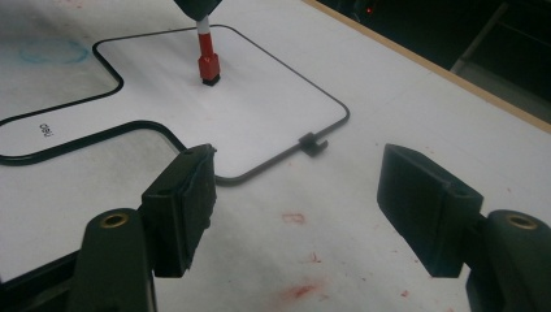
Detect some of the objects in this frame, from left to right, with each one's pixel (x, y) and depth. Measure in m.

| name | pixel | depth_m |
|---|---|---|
| black wire frame | [56, 151] | 0.170 |
| black plastic clip | [308, 143] | 0.223 |

